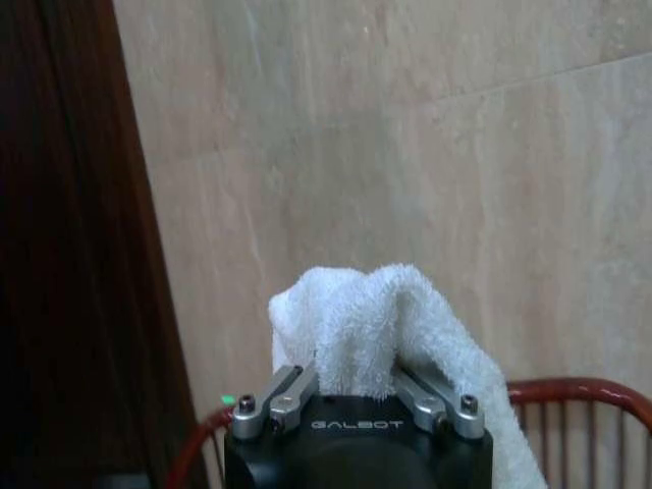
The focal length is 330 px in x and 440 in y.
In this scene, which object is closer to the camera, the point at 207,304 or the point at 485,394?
the point at 485,394

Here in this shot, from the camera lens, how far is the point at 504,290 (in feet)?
1.07

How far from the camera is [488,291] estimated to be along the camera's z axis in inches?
12.93

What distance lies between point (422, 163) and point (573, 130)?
130 mm

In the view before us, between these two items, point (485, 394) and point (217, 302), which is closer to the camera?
point (485, 394)

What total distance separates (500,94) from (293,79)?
0.19 m

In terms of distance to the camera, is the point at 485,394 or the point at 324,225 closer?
the point at 485,394

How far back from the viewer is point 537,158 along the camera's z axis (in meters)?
0.30

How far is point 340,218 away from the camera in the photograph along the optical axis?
1.136 feet

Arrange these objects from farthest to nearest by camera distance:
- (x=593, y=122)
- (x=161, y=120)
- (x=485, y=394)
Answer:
(x=161, y=120)
(x=593, y=122)
(x=485, y=394)

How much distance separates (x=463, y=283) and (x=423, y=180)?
0.288ft

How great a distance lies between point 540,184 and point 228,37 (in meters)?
0.32

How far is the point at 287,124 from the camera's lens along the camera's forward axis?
339 mm

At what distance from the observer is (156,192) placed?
1.242 ft

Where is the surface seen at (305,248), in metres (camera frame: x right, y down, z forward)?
(-0.026, 0.000, 0.359)

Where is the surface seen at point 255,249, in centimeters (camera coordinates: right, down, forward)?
(-8.2, 0.1, 37.0)

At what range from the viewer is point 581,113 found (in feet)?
0.94

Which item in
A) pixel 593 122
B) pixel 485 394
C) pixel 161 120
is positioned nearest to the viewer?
pixel 485 394

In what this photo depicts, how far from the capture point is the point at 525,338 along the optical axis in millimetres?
329

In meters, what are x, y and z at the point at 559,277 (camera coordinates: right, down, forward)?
(0.221, 0.021, 0.313)

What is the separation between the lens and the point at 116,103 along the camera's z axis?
1.161 feet

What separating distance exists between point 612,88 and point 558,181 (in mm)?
68

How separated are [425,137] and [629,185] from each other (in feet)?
0.58
